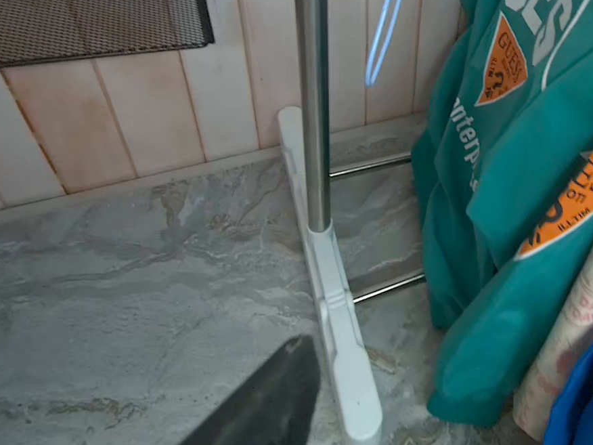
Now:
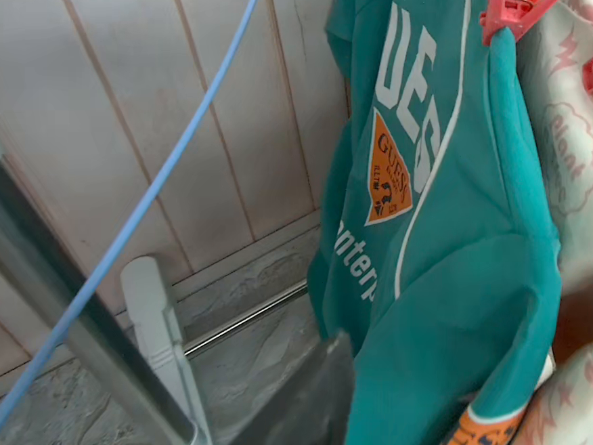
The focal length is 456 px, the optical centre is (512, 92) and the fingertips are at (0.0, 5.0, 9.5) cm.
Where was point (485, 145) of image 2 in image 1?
out of view
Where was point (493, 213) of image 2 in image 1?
out of view
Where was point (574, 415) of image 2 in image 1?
out of view
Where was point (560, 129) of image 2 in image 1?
out of view
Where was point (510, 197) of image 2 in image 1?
out of view
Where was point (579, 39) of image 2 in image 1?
out of view
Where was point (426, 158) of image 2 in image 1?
[551, 34]
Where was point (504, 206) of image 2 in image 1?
out of view
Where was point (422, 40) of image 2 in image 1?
out of view
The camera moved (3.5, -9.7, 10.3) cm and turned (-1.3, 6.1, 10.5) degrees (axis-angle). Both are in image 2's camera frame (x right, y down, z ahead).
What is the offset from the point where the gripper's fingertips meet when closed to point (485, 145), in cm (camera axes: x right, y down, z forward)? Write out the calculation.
Match in image 1: out of view, so can't triangulate
Depth by eye ≈ 18.4 cm
Right of the camera = (x − centre x) × depth ÷ focal length = (485 − 512) × 18.4 ÷ 456 = -1.1 cm
Down from the camera = (y − centre y) × depth ÷ focal length = (145 − 92) × 18.4 ÷ 456 = 2.1 cm
Offset = (right, down, depth) − fingertips = (-1.1, 2.1, 18.4) − (0.0, 5.0, 9.5) = (-1.1, -2.9, 8.9) cm
Is that point where the fingertips would close? no
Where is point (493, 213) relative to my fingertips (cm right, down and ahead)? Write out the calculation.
Match in image 1: out of view, so can't triangulate
Depth by eye ≈ 18.0 cm
Right of the camera ≈ -0.7 cm
Down from the camera ≈ 4.5 cm
Offset = (right, down, depth) − fingertips = (-0.7, 4.5, 18.0) − (0.0, 5.0, 9.5) = (-0.7, -0.5, 8.5) cm
Is that point where the fingertips would close? no
